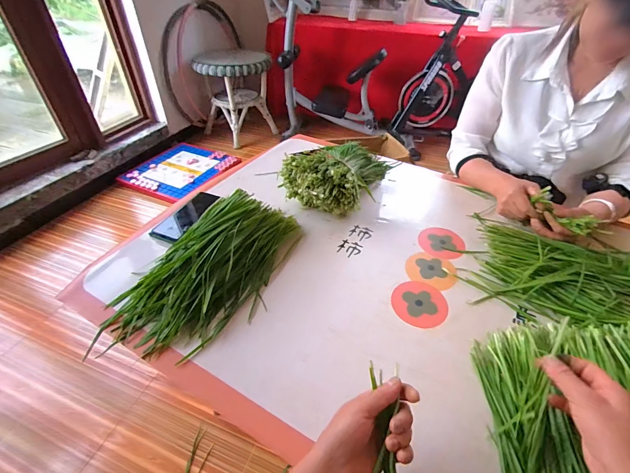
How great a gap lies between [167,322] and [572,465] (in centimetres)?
55.0

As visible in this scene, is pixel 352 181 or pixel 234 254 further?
pixel 352 181

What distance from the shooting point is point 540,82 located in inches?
29.31

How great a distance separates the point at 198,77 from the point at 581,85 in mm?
2307

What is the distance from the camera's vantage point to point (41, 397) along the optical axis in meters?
1.126

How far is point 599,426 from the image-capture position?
29.4 cm

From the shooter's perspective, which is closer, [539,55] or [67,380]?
[539,55]

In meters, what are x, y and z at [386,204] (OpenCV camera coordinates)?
(0.174, -0.079, 0.783)

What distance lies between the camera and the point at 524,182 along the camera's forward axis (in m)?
0.684

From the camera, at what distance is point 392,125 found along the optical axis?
2.443m

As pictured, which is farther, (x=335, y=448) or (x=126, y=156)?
(x=126, y=156)

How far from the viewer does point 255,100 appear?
2475 mm

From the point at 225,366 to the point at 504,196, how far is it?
652 millimetres

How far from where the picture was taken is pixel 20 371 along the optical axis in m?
1.146

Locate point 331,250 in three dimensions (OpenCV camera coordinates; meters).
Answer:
(0.033, 0.029, 0.646)

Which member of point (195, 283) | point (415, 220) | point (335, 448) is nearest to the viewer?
point (335, 448)

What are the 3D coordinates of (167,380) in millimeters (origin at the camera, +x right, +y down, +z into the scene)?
(-530, 515, 1152)

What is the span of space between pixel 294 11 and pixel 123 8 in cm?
107.8

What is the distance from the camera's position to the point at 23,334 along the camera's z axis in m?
1.196

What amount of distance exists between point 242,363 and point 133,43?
2.406 m

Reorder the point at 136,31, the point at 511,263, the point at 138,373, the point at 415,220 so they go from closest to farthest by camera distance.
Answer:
1. the point at 511,263
2. the point at 415,220
3. the point at 138,373
4. the point at 136,31

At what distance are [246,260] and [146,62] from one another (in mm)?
2245

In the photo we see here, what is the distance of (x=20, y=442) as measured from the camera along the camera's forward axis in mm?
996
